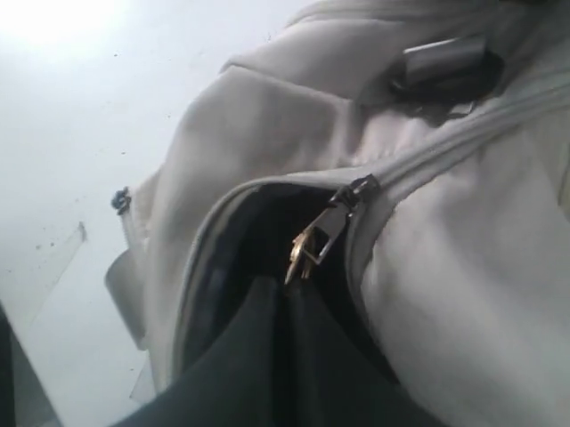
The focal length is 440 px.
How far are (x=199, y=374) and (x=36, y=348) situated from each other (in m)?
0.292

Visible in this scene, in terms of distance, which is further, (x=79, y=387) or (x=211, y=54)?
(x=211, y=54)

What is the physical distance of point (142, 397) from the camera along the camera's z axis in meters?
0.289

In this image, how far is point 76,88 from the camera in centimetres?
40.1

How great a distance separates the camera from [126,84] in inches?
15.78

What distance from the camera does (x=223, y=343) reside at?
0.273 ft

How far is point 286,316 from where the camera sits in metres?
0.104

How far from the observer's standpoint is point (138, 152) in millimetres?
368

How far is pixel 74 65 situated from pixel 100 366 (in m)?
0.272

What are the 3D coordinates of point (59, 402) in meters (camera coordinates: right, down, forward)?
(-0.147, 0.136, 0.290)

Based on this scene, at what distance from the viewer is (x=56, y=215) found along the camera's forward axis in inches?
13.74

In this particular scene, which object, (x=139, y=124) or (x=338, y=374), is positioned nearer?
(x=338, y=374)

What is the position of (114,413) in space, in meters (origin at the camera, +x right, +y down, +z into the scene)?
(-0.110, 0.142, 0.289)

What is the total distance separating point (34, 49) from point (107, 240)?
219 mm

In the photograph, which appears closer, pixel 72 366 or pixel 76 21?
pixel 72 366

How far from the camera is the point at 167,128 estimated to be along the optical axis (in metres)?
0.377

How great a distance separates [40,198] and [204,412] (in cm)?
34.9

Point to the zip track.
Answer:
(454, 137)
